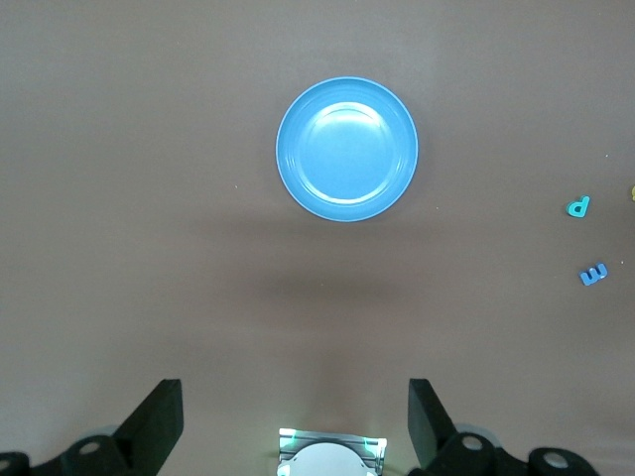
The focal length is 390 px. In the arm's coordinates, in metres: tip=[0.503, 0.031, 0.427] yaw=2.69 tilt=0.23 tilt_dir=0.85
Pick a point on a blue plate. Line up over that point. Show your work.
Blue plate: at (347, 146)
Spot straight below the gripper: (330, 196)
Gap right in the picture ≈ 0.025 m
Gap up in the picture ≈ 0.071 m
Picture right, in the arm's axes = (cos(yaw), sin(yaw)) = (cos(2.69), sin(2.69)) = (-0.900, 0.436)
Picture up, in the arm's axes = (-sin(yaw), cos(yaw)) = (-0.436, -0.900)
Move = gap right × picture right + gap up × picture up = 0.025 × (-0.900, 0.436) + 0.071 × (-0.436, -0.900) = (-0.053, -0.053) m
New position = tip + move = (0.503, 0.031) + (-0.053, -0.053) = (0.450, -0.022) m
Length of the move = √((-0.053)² + (-0.053)²) = 0.075 m
Lined up to begin with (within 0.02 m)? 0.075 ≥ 0.02, so no
